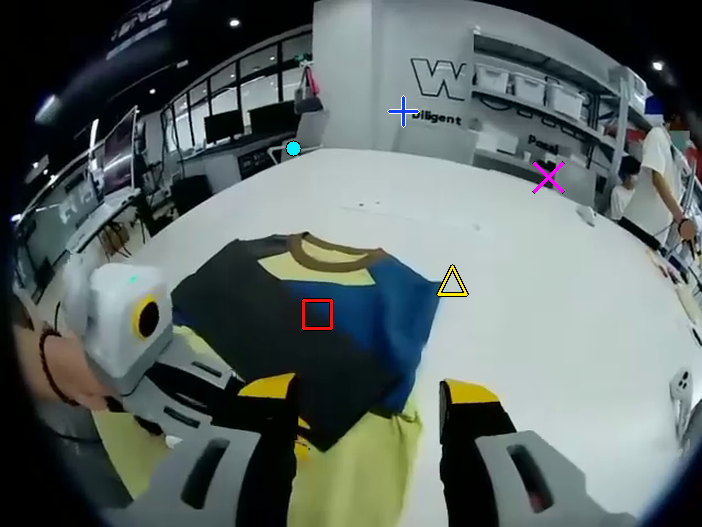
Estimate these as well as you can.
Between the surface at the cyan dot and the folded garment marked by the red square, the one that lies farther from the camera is the surface at the cyan dot.
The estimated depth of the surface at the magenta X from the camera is 1394 mm.
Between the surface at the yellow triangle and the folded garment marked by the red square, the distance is 170 mm.
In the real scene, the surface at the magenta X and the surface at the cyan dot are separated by 2395 mm, point to point.
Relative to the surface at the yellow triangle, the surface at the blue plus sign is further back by 1768 mm.
